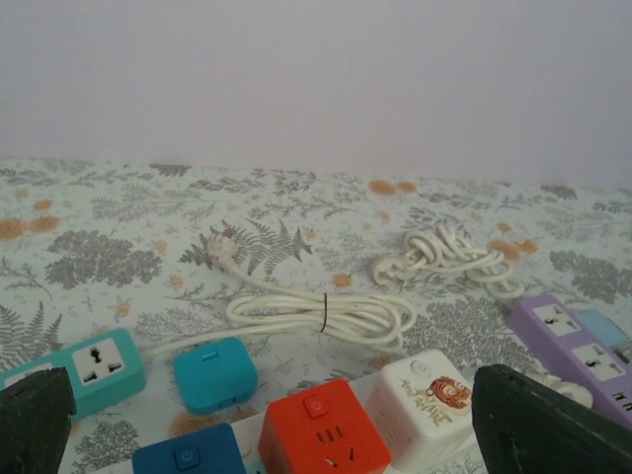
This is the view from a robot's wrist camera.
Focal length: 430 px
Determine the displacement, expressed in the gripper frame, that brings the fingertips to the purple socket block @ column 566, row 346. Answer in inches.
11.2 inches to the right / 7.6 inches down / 9.9 inches forward.
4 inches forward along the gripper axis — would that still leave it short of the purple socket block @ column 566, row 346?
Yes.
